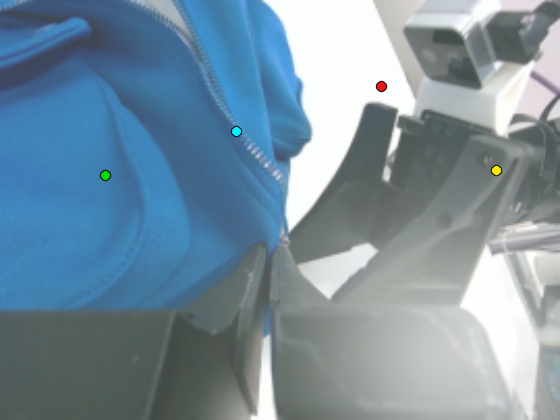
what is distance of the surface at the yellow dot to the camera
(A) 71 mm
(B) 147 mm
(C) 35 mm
B
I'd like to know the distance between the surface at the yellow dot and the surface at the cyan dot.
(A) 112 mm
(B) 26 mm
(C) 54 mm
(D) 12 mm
A
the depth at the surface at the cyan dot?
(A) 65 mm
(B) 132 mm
B
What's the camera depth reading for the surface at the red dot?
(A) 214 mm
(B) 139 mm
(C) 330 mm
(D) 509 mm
D
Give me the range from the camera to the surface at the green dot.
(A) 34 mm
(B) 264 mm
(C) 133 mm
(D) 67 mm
C
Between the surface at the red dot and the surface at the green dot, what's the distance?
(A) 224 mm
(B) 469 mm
B
